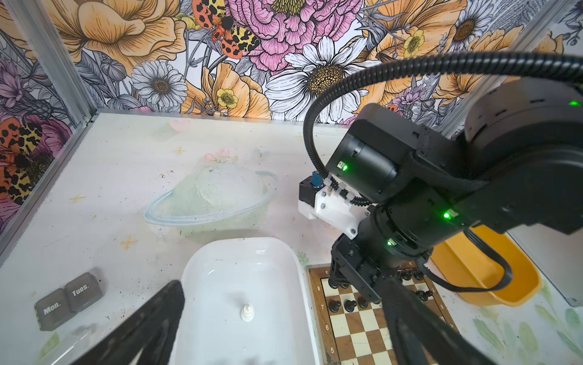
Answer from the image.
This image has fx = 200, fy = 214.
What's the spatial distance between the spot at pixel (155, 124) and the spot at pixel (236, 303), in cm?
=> Around 45.7 centimeters, point to point.
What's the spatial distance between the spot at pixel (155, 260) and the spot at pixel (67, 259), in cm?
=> Around 12.3 centimeters, point to point.
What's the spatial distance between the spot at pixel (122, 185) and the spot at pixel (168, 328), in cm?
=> Around 42.8 centimeters, point to point.
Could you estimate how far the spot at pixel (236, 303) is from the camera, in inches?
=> Maybe 12.5 inches.
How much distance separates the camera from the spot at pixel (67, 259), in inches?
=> Approximately 12.4 inches.
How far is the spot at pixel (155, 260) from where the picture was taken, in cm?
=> I'd say 33.6 centimeters.
